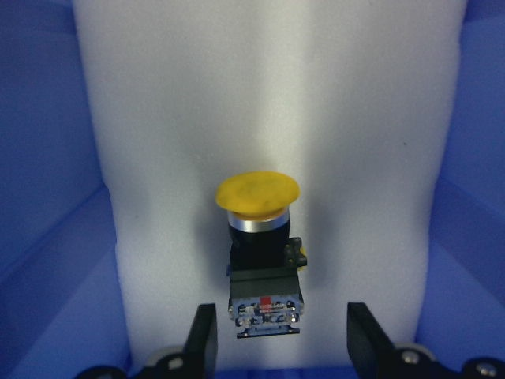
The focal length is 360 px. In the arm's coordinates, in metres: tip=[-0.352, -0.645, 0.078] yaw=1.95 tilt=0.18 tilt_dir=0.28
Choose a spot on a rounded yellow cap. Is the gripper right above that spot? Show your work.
Rounded yellow cap: at (256, 193)
Going straight down, the gripper lands at: (279, 297)
Gap right in the image ≈ -0.011 m
Gap up in the image ≈ 0.053 m
Image right, in the arm's axes = (cos(yaw), sin(yaw)) = (cos(1.95), sin(1.95)) = (-0.370, 0.929)
Image up, in the arm's axes = (-sin(yaw), cos(yaw)) = (-0.929, -0.370)
Move = gap right × image right + gap up × image up = -0.011 × (-0.370, 0.929) + 0.053 × (-0.929, -0.370) = (-0.045, -0.030) m
Target = tip + move = (-0.352, -0.645) + (-0.045, -0.030) = (-0.397, -0.675) m
Distance to move = √((-0.045)² + (-0.030)²) = 0.054 m
Lined up (within 0.02 m)? 0.054 ≥ 0.02, so no
